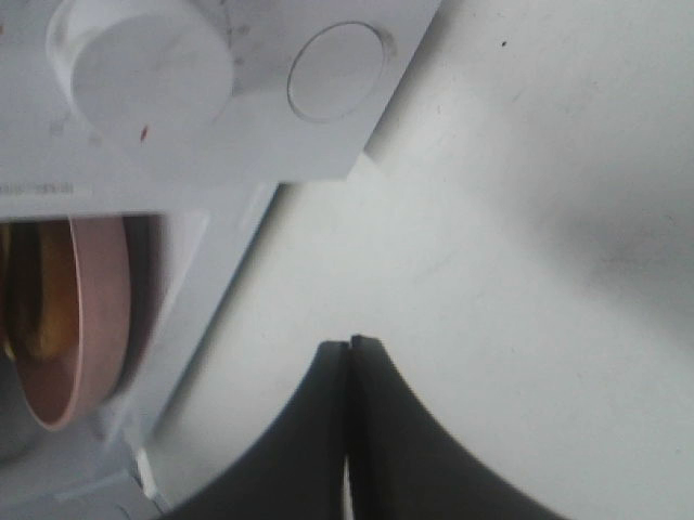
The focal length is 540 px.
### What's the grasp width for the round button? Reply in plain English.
For the round button, the width is 1.3 inches.

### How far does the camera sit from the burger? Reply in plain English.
From the viewpoint of this photo, the burger is 13.2 inches away.

